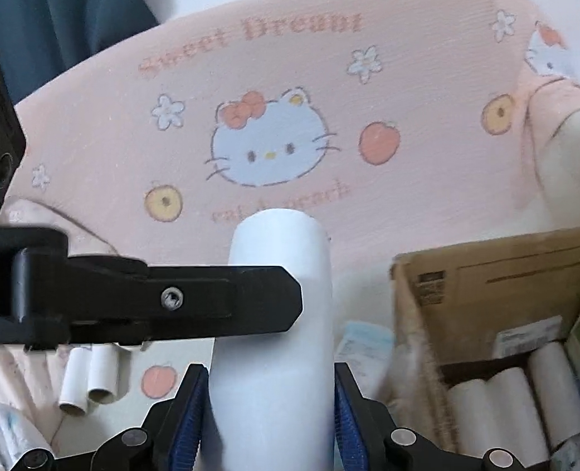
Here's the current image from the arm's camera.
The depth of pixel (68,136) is 45.8 cm.
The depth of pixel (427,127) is 48.8 cm.
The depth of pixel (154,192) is 52.4 cm.
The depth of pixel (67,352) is 40.5 cm.
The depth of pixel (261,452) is 8.5 cm.
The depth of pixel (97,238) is 51.5 cm.
